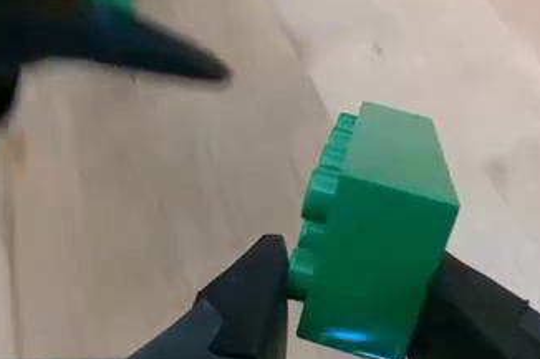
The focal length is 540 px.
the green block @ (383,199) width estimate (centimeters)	2.4
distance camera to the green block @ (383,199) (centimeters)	8.3
